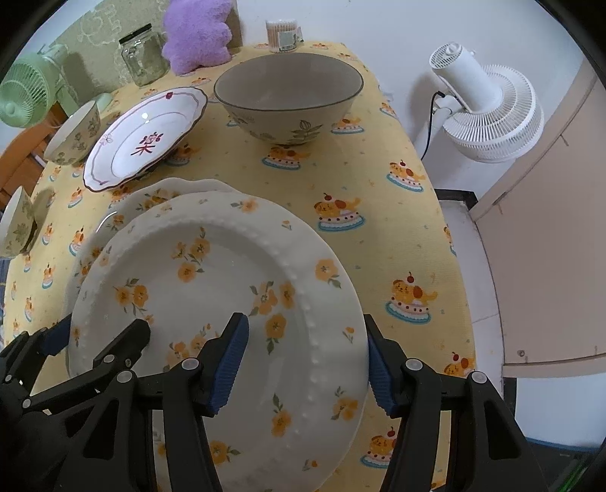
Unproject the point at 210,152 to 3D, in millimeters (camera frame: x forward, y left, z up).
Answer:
(208, 92, 109)

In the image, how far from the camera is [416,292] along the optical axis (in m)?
0.159

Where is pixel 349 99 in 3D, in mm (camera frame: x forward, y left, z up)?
(135, -34, 114)

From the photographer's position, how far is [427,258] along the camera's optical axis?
168 millimetres

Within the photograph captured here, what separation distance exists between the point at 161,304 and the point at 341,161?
0.190 m

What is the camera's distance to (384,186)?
0.191m

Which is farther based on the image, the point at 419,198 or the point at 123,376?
the point at 419,198

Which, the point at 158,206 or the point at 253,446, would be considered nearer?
the point at 253,446

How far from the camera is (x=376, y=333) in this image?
9.7cm

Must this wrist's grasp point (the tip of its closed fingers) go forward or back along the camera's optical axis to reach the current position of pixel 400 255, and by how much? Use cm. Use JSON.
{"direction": "forward", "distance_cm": 4.0}

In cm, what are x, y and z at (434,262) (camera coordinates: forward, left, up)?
(16.7, -10.8, -0.3)

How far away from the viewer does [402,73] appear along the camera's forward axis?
16.25 inches

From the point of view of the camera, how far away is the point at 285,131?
156 millimetres

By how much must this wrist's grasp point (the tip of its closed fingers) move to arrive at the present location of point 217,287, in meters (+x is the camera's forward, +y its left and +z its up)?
(0.006, 0.052, 0.019)

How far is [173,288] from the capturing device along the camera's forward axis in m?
0.138

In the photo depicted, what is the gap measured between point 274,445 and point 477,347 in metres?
1.126

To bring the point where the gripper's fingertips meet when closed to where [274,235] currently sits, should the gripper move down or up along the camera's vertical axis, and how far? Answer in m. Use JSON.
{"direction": "up", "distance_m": 0.049}

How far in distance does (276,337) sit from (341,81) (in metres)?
0.215

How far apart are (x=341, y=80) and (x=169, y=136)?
7.82 inches

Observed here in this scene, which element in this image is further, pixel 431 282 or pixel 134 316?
pixel 431 282

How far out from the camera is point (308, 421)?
0.084 meters

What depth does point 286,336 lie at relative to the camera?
0.112 meters

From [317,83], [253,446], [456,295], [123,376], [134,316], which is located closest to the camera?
[123,376]

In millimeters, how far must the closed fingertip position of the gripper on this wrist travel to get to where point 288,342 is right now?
21

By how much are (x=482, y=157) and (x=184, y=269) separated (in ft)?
1.814

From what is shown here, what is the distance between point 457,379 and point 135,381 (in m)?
0.121

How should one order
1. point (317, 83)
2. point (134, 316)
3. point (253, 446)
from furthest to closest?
point (317, 83), point (134, 316), point (253, 446)
